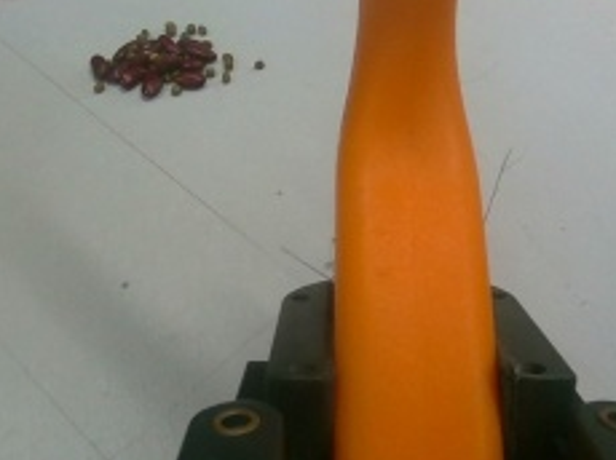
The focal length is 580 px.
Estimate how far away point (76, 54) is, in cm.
28.6
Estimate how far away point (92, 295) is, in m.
0.215
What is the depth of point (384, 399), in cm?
7.9
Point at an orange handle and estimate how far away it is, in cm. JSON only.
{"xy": [419, 458], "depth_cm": 7.5}
